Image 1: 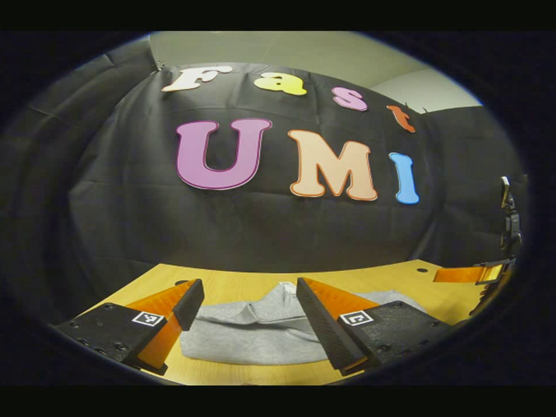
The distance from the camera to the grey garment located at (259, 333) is 10 inches.
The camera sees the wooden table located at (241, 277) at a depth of 20 inches.
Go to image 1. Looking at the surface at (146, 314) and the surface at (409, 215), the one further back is the surface at (409, 215).
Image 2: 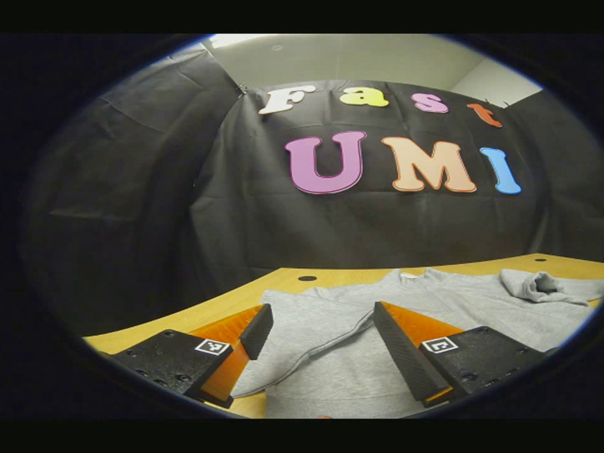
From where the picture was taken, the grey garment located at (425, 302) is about 10 inches away.
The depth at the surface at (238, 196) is 28 inches.
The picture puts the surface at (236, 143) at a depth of 29 inches.
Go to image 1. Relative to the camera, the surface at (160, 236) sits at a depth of 19 inches.
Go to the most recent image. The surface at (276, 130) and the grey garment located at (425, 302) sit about 32 inches from each other.
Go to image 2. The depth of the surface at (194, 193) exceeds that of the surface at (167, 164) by 6 inches.
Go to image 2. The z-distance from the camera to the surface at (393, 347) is 3 inches.
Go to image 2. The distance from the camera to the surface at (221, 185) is 28 inches.
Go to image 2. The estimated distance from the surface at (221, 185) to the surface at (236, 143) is 9 inches.
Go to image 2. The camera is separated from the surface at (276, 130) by 28 inches.
